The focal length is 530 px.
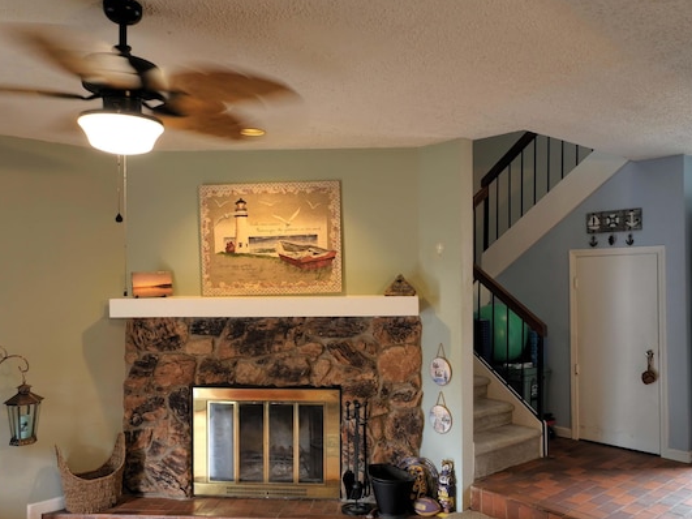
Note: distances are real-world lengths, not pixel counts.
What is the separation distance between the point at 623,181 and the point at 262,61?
322cm

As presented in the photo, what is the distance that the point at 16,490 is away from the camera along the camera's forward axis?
3301mm

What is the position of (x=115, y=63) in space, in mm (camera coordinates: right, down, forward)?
(-714, -606, 1703)

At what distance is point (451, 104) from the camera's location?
2771mm

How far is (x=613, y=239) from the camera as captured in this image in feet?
14.0

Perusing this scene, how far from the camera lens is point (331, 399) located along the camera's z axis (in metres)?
3.59

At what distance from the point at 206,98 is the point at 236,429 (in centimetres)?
219

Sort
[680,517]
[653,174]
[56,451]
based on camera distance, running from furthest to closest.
[653,174], [56,451], [680,517]

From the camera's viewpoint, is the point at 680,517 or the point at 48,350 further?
the point at 48,350

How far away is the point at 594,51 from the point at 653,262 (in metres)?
2.50

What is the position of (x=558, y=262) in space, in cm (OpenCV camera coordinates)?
(186, 3, 463)

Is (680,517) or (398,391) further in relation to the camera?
(398,391)

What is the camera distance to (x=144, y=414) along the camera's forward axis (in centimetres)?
367

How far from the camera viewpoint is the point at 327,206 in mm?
3615

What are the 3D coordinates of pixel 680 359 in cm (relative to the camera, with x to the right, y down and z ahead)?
(249, 74, 387)

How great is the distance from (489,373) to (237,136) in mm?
2744

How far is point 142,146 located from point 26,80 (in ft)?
3.00

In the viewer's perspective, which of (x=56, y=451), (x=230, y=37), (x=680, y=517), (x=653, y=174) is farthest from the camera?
(x=653, y=174)

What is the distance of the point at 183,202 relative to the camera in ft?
12.2

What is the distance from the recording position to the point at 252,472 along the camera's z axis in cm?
365

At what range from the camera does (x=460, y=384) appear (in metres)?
3.37

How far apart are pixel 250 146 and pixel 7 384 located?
2.12m

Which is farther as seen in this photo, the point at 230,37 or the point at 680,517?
the point at 680,517
